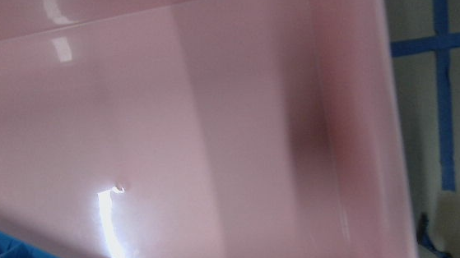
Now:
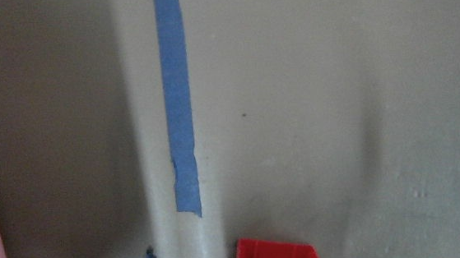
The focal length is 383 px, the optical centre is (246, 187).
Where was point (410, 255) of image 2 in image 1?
out of view
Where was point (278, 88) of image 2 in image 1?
out of view
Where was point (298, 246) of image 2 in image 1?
out of view
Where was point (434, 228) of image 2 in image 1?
out of view
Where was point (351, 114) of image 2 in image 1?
out of view
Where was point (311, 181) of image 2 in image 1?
out of view
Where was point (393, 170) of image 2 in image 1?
out of view
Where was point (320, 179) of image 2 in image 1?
out of view
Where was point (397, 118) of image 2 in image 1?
out of view
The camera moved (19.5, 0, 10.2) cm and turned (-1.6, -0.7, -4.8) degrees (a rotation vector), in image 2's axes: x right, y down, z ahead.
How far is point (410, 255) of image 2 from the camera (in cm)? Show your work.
In image 1: out of view, so can't triangulate
Estimated depth ~ 15.9 cm
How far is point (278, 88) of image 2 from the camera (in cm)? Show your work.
In image 1: out of view, so can't triangulate
Estimated depth ~ 14.6 cm
